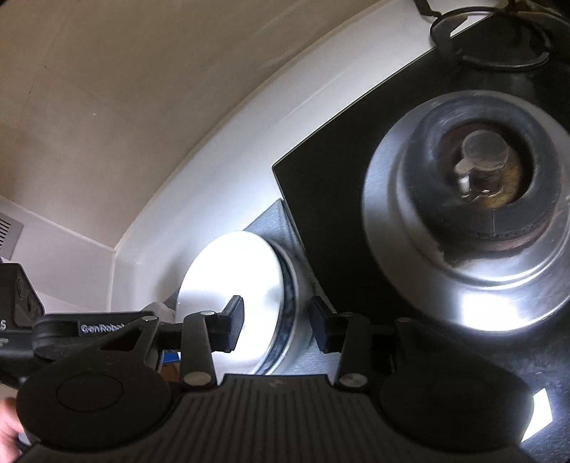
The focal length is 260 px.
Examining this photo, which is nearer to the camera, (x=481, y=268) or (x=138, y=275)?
(x=481, y=268)

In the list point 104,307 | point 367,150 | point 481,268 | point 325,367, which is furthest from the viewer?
point 104,307

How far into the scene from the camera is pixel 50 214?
346mm

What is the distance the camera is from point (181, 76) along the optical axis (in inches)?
10.58

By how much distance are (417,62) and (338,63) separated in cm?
10.4

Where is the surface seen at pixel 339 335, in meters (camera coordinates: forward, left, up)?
(0.096, -0.024, -0.036)

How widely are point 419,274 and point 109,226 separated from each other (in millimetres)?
466

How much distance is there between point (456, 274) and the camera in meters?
0.137

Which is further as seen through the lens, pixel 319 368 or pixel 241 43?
pixel 241 43

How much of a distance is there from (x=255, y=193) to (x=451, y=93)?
9.32 inches

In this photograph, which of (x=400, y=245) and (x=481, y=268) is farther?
(x=400, y=245)

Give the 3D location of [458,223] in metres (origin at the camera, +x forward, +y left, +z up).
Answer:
(0.121, -0.098, 0.010)

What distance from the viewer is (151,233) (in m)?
0.431

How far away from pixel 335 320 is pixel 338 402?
50 mm

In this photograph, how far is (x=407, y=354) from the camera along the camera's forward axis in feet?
0.209

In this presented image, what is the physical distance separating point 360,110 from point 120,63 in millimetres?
284

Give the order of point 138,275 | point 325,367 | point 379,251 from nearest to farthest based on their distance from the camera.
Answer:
point 325,367
point 379,251
point 138,275

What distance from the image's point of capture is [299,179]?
0.265m

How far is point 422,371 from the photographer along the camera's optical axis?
5.5cm

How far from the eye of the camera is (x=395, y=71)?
0.773 ft

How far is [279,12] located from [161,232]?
1.247 ft

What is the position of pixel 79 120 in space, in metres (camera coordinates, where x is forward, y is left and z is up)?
(0.260, 0.263, 0.161)

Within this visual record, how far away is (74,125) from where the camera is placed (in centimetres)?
26.2
